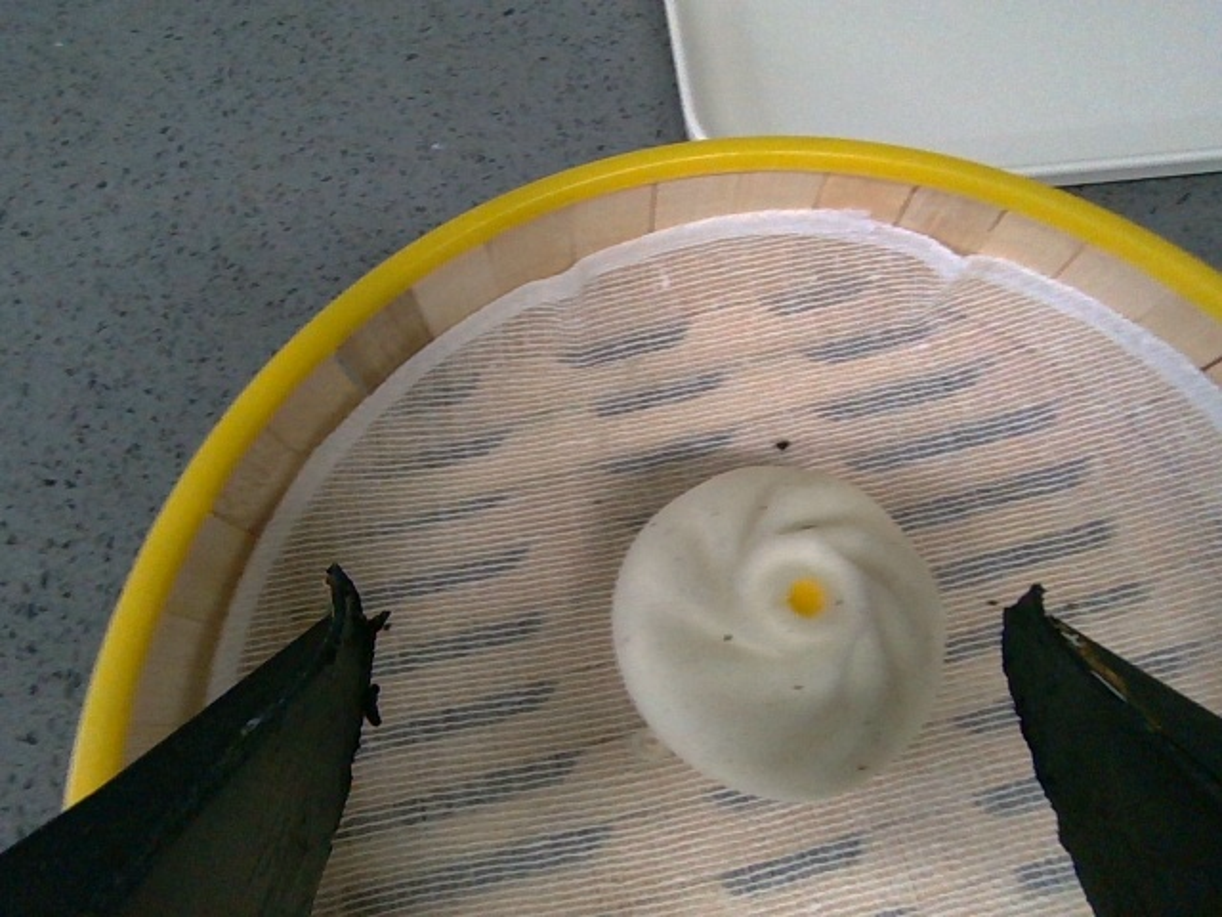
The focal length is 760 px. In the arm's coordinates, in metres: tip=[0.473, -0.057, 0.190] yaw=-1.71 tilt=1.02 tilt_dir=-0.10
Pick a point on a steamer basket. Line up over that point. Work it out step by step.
Steamer basket: pixel (1041, 444)
Where the gripper would land: (670, 666)
Gap right in the picture: about 0.081 m
Gap up in the picture: about 0.053 m
Picture right, in the arm's axes = (cos(yaw), sin(yaw)) = (cos(-1.71), sin(-1.71)) = (-0.139, -0.990)
Picture up, in the arm's axes = (-sin(yaw), cos(yaw)) = (0.990, -0.139)
Move = gap right * picture right + gap up * picture up = 0.081 * (-0.139, -0.990) + 0.053 * (0.990, -0.139) = (0.041, -0.088) m
Goal = tip + move = (0.473, -0.057) + (0.041, -0.088) = (0.514, -0.145) m
Length of the move = sqrt(0.041^2 + (-0.088)^2) = 0.097 m
Lined up before the move (within 0.02 m)? 0.097 >= 0.02, so no
